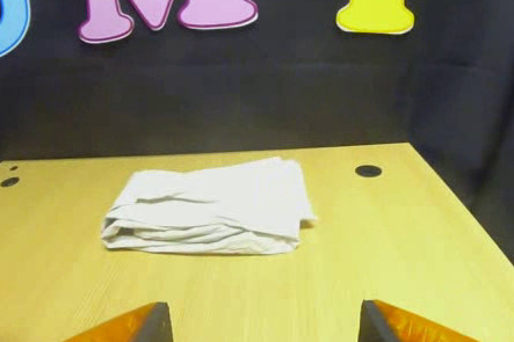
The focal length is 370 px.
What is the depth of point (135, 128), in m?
0.807
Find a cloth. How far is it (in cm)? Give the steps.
Location: (230, 209)
Edges: (113, 205), (310, 205)
Apparent size = 310 - 113 = 197 px
Real size ≈ 32.1 cm
Depth = focal length * real size / apparent size = 370 * 32.1 / 197 = 60.3 cm
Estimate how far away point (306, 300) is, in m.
0.427
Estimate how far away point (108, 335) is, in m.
0.112
